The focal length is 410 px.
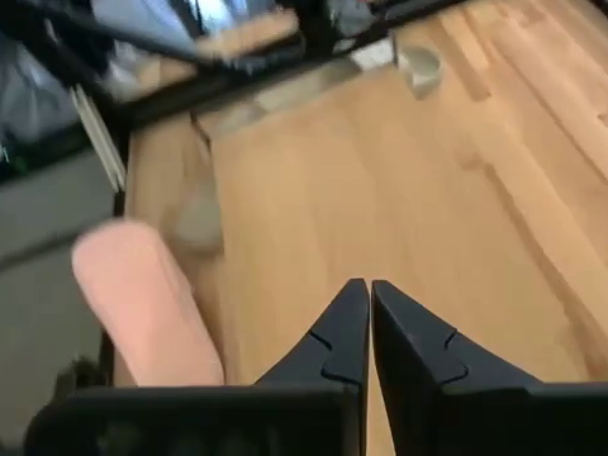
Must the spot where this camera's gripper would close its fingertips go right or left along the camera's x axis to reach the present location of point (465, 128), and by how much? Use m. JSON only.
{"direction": "right", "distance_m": 0.181}

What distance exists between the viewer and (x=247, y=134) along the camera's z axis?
15.78 inches

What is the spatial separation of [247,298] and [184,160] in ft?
1.269

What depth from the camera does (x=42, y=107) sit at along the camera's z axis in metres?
0.784

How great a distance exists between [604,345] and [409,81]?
0.952 ft

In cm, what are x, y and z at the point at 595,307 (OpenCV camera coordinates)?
(26.7, 7.2, 35.3)

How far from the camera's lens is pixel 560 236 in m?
0.394

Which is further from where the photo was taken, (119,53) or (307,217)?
(119,53)

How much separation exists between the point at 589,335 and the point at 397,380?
0.360 meters

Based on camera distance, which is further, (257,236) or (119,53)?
(119,53)

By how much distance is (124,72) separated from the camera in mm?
708

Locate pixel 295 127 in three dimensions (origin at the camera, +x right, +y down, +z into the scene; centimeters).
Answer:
(-0.7, -9.3, 38.3)

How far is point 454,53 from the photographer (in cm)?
56.2

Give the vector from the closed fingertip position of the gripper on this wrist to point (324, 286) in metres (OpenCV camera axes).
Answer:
(-0.004, 0.024, 0.186)

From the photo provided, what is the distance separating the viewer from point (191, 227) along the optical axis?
1.833 ft

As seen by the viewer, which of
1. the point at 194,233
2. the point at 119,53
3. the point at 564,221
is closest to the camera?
the point at 564,221

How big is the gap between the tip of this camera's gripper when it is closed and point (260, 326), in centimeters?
20.0

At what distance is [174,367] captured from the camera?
421 millimetres

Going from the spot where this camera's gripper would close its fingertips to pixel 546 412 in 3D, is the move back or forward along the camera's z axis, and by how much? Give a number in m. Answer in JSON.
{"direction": "back", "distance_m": 0.073}

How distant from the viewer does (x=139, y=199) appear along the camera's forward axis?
625 millimetres

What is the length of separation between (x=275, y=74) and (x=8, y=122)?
49.3 centimetres

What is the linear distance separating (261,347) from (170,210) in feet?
1.178

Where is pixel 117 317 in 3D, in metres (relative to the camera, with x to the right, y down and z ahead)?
(-0.190, 0.091, 0.438)

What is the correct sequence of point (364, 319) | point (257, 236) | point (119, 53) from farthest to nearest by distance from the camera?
point (119, 53) → point (257, 236) → point (364, 319)

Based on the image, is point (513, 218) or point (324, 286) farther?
point (513, 218)

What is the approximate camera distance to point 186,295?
0.468 metres

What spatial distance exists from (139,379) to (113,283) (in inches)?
4.21
